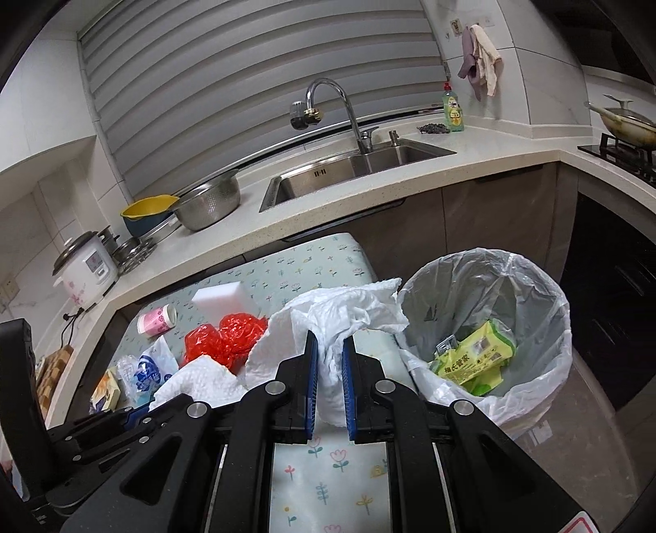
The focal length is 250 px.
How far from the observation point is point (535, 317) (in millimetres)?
293

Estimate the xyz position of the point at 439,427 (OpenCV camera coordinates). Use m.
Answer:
(0.034, 0.046, 0.063)

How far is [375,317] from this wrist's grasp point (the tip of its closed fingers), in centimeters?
2.8

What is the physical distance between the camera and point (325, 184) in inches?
38.20

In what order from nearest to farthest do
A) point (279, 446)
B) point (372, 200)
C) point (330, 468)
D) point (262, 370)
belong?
point (262, 370)
point (330, 468)
point (279, 446)
point (372, 200)

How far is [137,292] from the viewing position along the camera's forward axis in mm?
576

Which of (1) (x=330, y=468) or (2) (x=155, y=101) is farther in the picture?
(2) (x=155, y=101)

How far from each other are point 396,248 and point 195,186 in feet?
3.076

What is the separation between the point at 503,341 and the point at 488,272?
122 mm

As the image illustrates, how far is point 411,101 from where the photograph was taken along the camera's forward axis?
92.1 cm

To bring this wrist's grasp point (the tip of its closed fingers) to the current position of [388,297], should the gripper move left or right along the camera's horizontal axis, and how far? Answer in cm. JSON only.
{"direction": "right", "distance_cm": 3.1}

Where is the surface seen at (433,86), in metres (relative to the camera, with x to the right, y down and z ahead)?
(0.491, -0.891, 0.878)

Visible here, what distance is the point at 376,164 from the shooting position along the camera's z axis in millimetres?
912

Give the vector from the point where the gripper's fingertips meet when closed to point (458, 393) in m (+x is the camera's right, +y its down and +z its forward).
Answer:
(0.121, 0.075, 0.071)

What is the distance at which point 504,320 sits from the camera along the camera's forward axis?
1.226 feet

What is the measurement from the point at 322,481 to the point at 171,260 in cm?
64.6

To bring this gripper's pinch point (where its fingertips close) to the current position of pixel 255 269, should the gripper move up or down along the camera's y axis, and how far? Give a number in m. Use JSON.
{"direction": "up", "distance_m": 0.050}

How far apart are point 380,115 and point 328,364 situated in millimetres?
1146

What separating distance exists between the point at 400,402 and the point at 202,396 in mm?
161

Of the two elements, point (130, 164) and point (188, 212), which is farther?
point (130, 164)

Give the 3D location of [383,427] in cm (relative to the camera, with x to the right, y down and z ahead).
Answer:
(1.6, 4.5, 6.4)

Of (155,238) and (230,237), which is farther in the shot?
(155,238)

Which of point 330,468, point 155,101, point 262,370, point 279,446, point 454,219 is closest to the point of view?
point 262,370

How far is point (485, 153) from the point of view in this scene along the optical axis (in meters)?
0.541

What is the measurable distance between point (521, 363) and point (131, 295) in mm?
940

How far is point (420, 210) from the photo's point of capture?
1.885 ft

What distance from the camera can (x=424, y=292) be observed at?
375 millimetres
